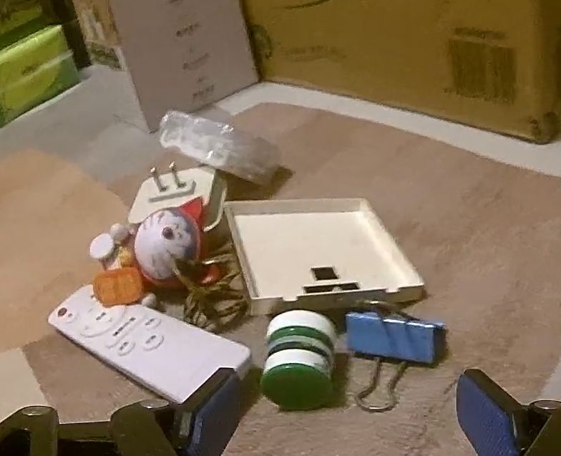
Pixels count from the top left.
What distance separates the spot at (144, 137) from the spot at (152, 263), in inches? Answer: About 9.8in apart.
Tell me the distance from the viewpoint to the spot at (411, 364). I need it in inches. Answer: The spot at (411, 364) sits about 8.9in away.
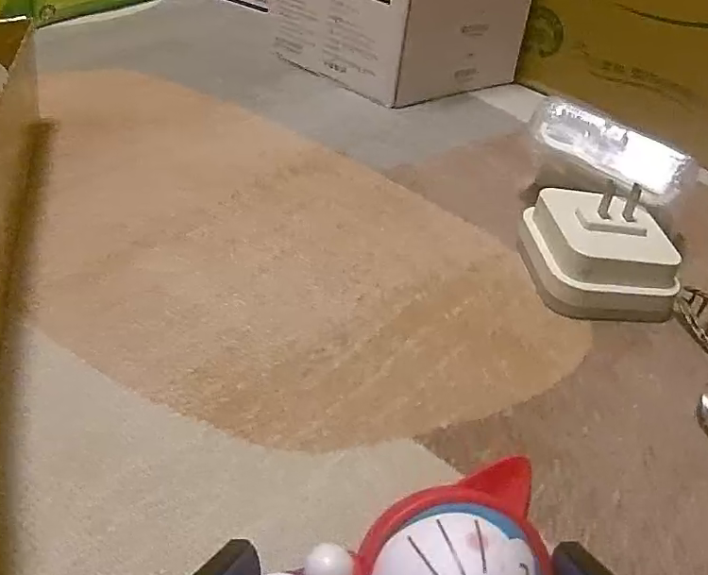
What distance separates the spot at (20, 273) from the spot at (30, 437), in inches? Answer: About 3.5in apart.
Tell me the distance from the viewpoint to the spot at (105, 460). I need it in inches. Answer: The spot at (105, 460) sits about 7.6in away.
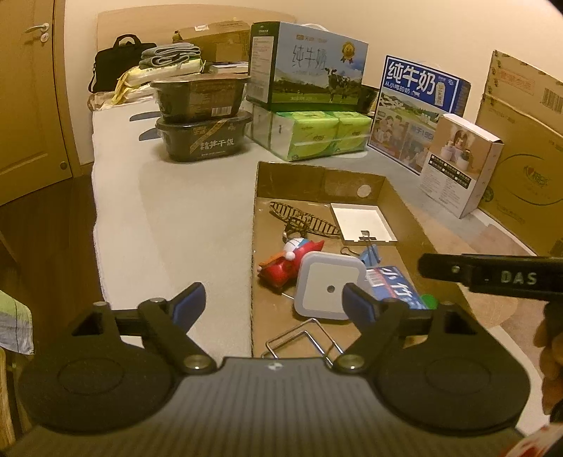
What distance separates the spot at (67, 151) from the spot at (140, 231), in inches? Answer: About 55.9in apart.
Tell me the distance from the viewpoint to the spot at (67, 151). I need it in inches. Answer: The spot at (67, 151) sits about 45.8in away.
